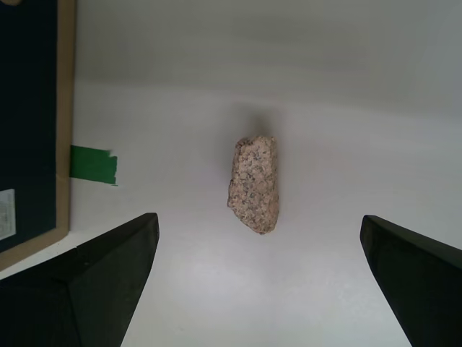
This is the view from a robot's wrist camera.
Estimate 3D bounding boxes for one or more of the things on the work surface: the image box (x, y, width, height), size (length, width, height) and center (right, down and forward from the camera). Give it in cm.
1. speckled granite stone: [227, 137, 52, 97], [6.3, 2.8, 3.9], [1.6, 0.8, 18.6] cm

